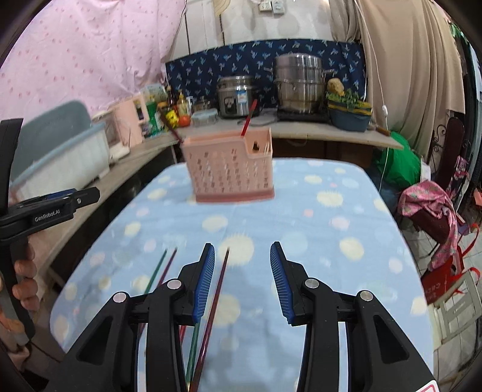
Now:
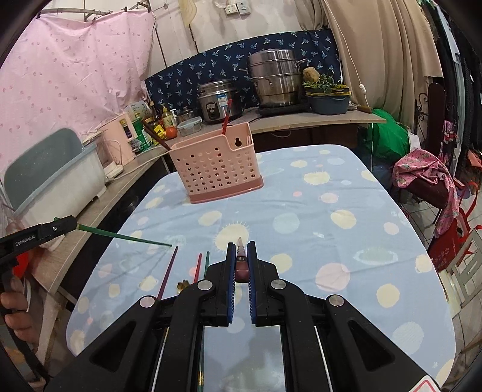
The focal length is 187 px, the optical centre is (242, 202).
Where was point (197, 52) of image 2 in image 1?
[224, 43]
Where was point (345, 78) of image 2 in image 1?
[369, 96]
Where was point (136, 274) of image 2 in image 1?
[130, 270]
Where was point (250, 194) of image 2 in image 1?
[260, 205]
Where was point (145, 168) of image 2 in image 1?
[153, 155]
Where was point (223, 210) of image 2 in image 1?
[230, 218]
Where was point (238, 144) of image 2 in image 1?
[255, 149]
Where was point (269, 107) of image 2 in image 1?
[288, 112]
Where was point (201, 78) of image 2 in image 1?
[223, 71]
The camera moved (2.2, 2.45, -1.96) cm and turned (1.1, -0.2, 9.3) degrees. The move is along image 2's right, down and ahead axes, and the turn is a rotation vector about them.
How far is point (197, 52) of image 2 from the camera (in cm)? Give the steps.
In image 1: (224, 43)
Lens distortion: too large to triangulate
Depth ≈ 105.9 cm
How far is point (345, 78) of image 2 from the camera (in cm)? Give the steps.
In image 1: (369, 96)
Lens distortion: too large to triangulate
Depth ≈ 88.0 cm
